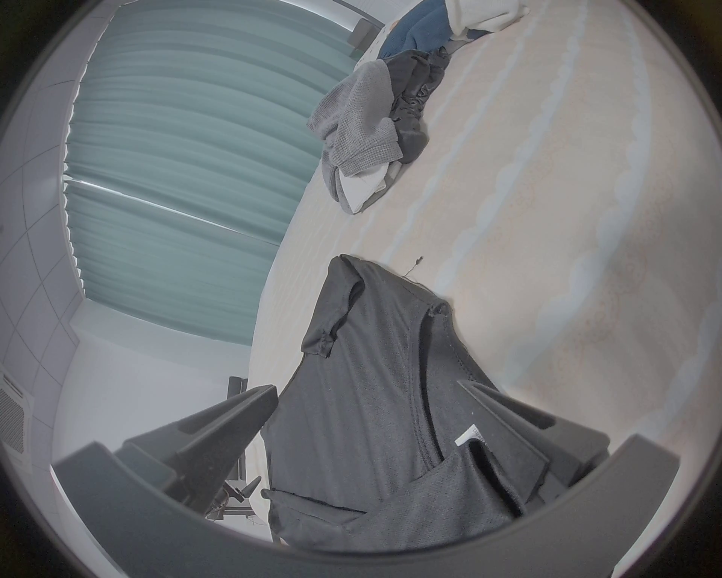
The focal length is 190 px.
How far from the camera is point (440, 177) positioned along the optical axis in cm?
16.8

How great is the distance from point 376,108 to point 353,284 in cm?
23.9

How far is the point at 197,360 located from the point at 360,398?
2.722 m

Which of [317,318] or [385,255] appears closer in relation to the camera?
[385,255]

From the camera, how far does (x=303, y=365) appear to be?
0.319m

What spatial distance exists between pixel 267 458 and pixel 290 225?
3.693 ft

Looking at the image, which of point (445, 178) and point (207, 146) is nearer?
point (445, 178)

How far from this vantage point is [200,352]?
1.941 metres

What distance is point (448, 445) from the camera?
9.5cm

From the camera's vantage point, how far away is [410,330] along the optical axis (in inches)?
5.42

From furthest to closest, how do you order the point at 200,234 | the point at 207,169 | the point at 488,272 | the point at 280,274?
the point at 200,234
the point at 207,169
the point at 280,274
the point at 488,272

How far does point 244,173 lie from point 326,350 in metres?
1.520

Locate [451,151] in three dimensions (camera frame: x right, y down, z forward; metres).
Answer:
(0.093, -0.140, 0.162)

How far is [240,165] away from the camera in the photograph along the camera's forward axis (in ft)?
3.654

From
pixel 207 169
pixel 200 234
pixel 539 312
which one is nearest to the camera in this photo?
pixel 539 312

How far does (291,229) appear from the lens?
100.3 centimetres

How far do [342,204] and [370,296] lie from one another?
201mm

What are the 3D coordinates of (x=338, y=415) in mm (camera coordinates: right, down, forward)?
(-24, 139, 192)

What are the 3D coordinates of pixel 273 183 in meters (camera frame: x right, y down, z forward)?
(-0.647, -0.786, 1.283)

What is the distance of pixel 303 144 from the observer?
1.152 m

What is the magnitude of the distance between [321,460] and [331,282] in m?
0.236

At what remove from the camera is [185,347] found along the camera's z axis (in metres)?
1.847

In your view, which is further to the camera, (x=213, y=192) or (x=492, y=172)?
(x=213, y=192)
